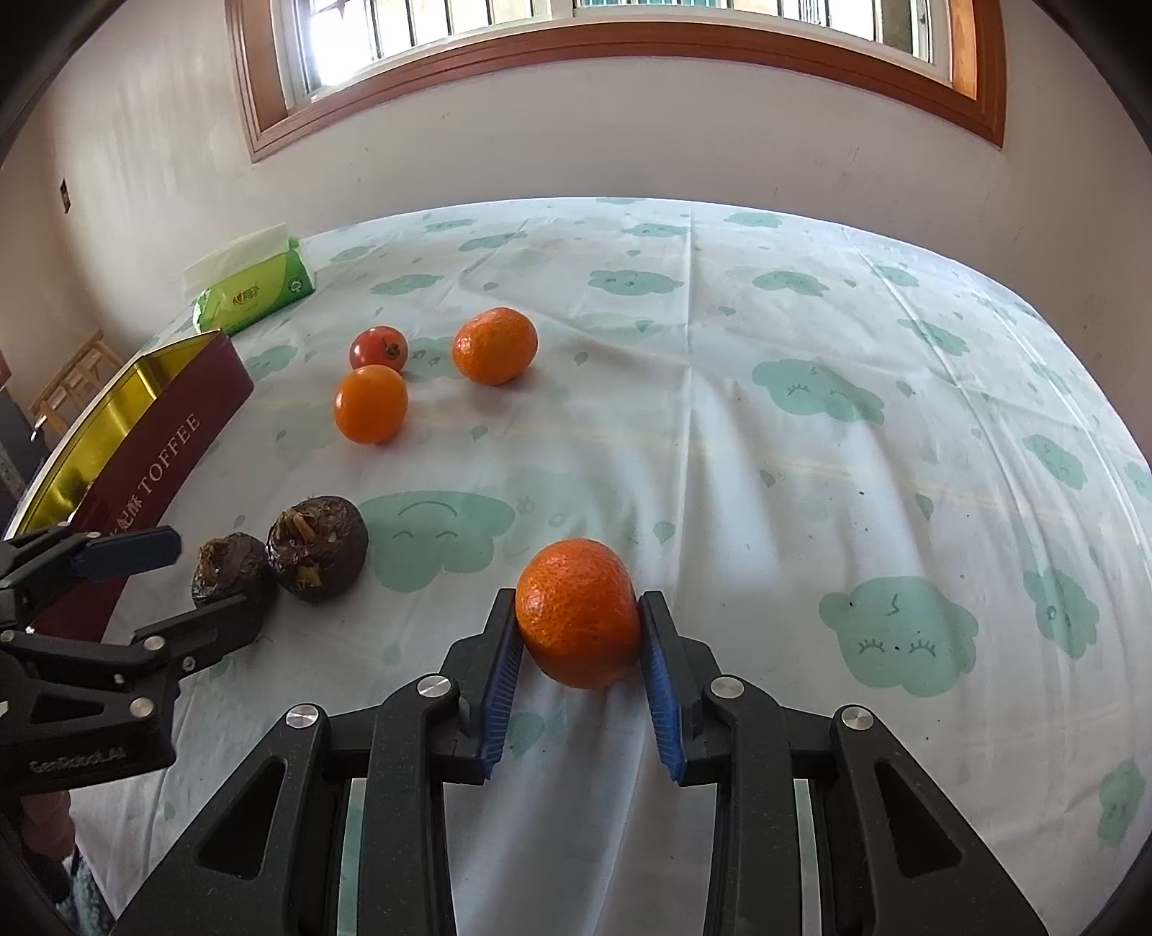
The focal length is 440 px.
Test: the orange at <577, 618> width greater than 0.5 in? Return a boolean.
True
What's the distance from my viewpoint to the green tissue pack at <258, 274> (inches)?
~12.1 in
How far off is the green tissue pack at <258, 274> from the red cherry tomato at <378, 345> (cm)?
~26.2 cm
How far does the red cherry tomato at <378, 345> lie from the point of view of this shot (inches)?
~8.2 in
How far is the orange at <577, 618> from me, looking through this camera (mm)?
~96 mm
